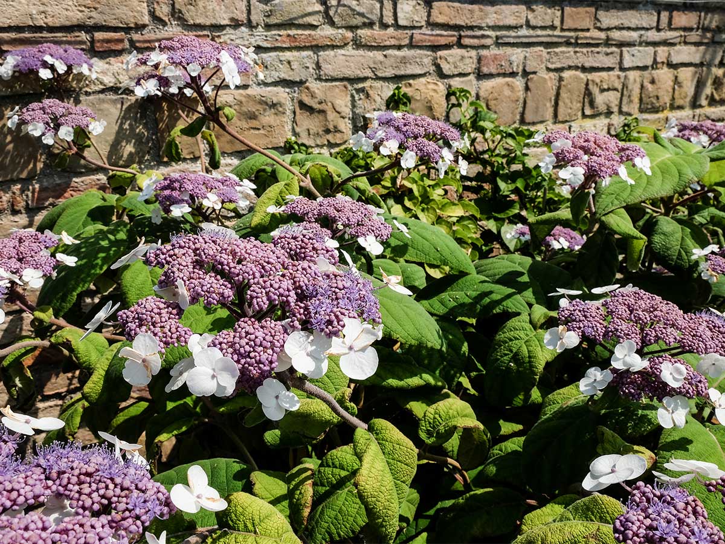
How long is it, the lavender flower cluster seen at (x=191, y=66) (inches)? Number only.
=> 6.1
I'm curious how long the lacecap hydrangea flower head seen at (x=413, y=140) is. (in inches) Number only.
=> 5.3
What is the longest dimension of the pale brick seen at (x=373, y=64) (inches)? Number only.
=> 8.0
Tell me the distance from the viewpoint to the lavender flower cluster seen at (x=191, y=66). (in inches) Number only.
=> 34.9
